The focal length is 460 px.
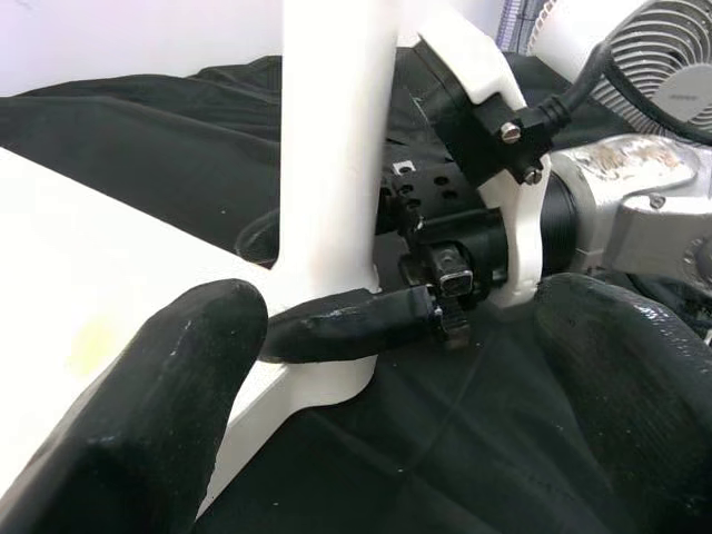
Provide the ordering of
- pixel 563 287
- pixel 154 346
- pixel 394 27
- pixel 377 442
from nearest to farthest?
pixel 154 346 < pixel 563 287 < pixel 394 27 < pixel 377 442

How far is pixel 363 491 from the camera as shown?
0.193 m

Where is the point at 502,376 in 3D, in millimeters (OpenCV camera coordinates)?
(78, 61, 247)

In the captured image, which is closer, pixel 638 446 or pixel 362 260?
pixel 638 446

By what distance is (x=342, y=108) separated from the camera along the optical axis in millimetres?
162

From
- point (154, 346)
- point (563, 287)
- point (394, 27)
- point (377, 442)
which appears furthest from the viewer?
point (377, 442)

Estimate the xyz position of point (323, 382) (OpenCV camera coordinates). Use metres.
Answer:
(-0.017, 0.055, 0.212)

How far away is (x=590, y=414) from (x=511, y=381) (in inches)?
6.84

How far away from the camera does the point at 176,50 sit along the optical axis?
0.573m

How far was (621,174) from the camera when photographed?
189mm

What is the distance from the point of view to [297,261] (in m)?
0.196

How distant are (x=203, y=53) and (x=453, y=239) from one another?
0.566 metres

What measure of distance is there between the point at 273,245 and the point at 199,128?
25.7cm

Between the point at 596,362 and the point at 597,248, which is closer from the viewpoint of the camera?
the point at 596,362

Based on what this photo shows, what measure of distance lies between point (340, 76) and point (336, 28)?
0.59 inches

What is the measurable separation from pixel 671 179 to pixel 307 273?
0.157 meters

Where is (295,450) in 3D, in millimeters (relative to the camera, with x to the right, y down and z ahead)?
(-30, 84, 205)

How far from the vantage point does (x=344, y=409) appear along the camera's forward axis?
224mm

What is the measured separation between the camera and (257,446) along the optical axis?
200 millimetres

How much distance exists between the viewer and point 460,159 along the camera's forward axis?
16.2cm

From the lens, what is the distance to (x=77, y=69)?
49.1 cm

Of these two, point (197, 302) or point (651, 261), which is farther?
point (651, 261)

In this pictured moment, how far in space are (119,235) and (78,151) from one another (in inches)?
8.52
